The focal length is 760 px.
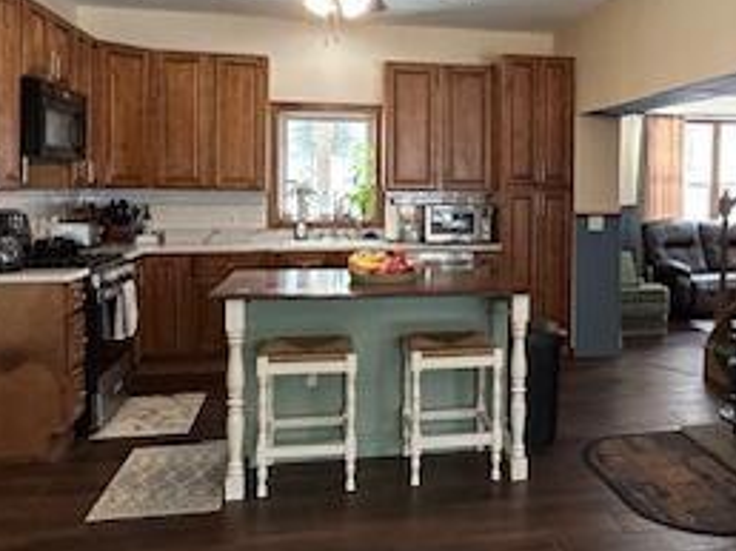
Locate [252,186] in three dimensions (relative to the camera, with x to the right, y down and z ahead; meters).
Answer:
(-0.89, -0.75, 6.43)

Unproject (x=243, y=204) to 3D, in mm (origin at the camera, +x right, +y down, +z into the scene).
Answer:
(-998, -641, 6722)

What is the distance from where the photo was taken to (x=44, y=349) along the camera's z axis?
4247 millimetres

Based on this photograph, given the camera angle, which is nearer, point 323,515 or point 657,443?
point 323,515

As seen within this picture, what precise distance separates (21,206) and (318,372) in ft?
8.45

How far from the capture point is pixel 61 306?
4274mm

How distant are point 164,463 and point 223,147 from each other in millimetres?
2981

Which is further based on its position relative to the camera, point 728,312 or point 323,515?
point 728,312

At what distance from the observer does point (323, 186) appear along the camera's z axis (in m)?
6.78

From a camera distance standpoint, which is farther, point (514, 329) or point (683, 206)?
point (683, 206)

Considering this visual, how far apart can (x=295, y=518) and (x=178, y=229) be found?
12.3ft

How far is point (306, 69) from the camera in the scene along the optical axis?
6.56 meters

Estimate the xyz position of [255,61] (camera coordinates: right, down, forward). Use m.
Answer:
(-0.88, -1.78, 6.35)

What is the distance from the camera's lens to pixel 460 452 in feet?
13.7

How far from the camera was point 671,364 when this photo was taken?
237 inches

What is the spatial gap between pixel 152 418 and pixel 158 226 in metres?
2.17

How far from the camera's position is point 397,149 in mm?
6387

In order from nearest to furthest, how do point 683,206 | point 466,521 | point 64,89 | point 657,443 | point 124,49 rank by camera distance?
point 466,521, point 657,443, point 64,89, point 124,49, point 683,206

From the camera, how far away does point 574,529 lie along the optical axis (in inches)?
126

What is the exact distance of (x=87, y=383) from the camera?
4675 millimetres

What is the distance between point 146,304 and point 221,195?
1.11m

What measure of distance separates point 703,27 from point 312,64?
3546 millimetres

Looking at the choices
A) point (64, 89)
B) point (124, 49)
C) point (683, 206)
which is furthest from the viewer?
point (683, 206)
